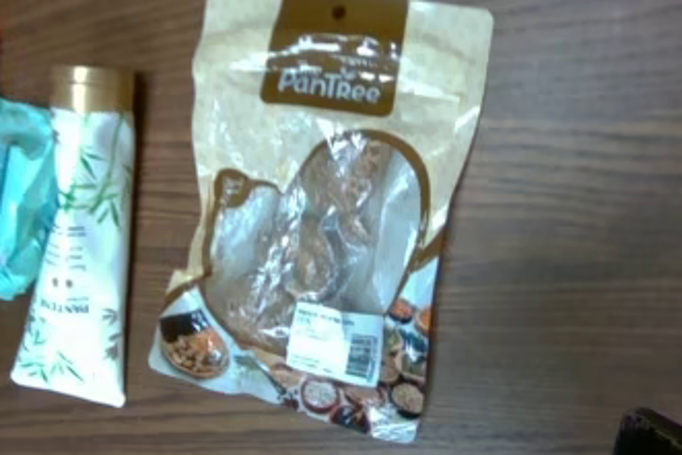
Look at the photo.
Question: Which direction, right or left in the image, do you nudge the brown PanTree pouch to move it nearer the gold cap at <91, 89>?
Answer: Left.

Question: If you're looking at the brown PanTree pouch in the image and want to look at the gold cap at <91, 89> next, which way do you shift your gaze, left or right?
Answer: Left.

